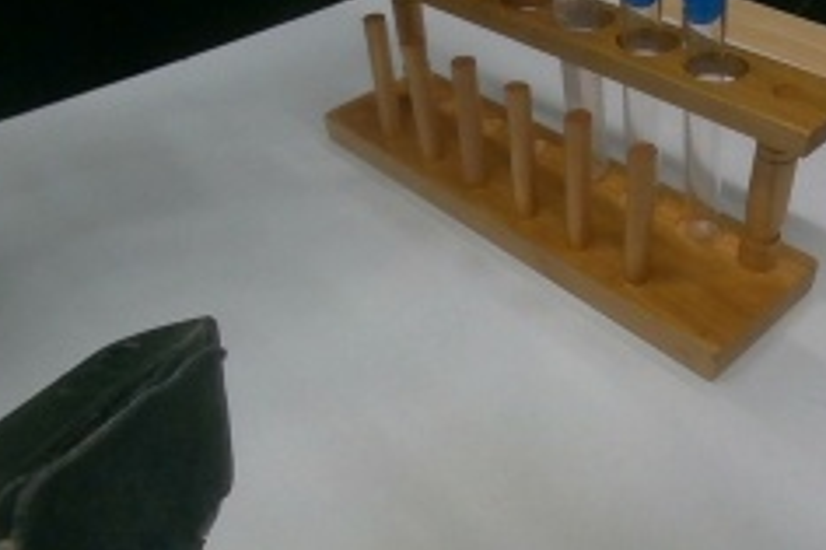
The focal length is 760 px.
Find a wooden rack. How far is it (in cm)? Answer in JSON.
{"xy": [698, 296], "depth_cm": 27.9}
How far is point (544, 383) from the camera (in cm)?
27.3
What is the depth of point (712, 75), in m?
0.266
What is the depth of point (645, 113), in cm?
28.8
